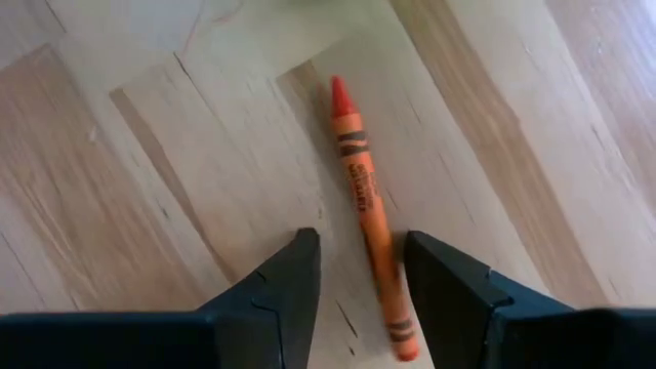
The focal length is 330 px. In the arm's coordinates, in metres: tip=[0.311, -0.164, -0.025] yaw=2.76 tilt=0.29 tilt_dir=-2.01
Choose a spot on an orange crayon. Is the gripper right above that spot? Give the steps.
Orange crayon: pixel (364, 195)
Spot straight below the gripper: (366, 240)
Error right in the picture: about -0.004 m
Error up in the picture: about 0.017 m
Picture right, in the arm's axes = (cos(yaw), sin(yaw)) = (cos(2.76), sin(2.76)) = (-0.928, 0.372)
Picture up, in the arm's axes = (-sin(yaw), cos(yaw)) = (-0.372, -0.928)
Move = error right * picture right + error up * picture up = -0.004 * (-0.928, 0.372) + 0.017 * (-0.372, -0.928) = (-0.003, -0.017) m
New position = tip + move = (0.311, -0.164) + (-0.003, -0.017) = (0.308, -0.181) m
Distance to move = sqrt((-0.003)^2 + (-0.017)^2) = 0.017 m
Lined up (within 0.02 m)? 0.017 < 0.02, so yes
